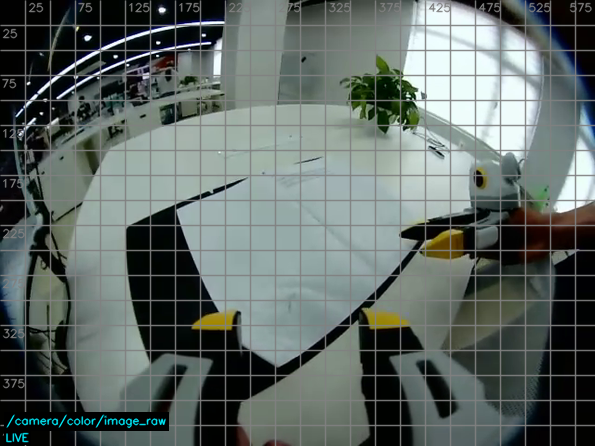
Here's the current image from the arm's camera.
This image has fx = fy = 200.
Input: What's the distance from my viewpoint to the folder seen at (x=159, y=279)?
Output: 0.203m.
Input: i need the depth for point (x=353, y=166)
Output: Roughly 0.481m from the viewpoint.
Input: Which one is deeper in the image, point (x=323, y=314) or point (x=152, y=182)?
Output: It's point (x=152, y=182).
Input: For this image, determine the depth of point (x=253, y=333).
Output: It's 0.177m away.
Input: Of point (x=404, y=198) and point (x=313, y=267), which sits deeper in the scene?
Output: Point (x=404, y=198) is the more distant one.
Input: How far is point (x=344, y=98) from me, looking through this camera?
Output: 2.390m, roughly.
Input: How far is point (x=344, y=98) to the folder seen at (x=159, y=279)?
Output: Roughly 3.012m in a straight line.
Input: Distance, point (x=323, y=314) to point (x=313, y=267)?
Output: That's roughly 0.063m.
